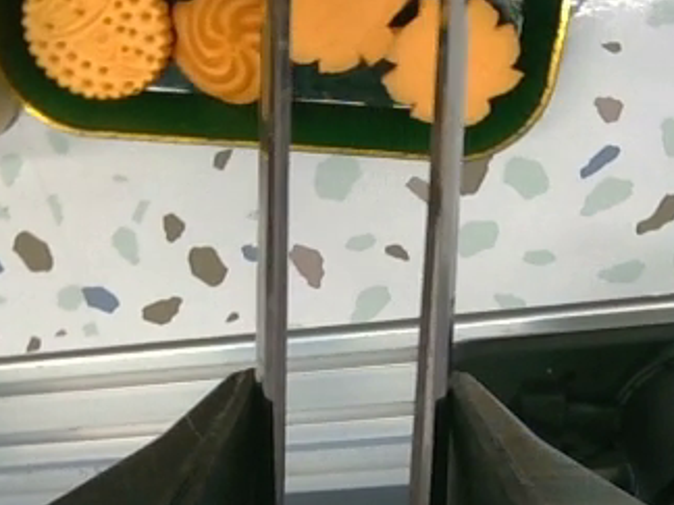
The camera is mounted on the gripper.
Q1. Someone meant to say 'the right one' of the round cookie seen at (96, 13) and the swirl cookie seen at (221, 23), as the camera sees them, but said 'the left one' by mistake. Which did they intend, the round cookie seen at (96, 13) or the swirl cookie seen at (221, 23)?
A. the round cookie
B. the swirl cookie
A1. B

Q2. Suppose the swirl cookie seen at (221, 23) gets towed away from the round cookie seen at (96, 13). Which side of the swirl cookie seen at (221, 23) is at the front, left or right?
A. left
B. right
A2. B

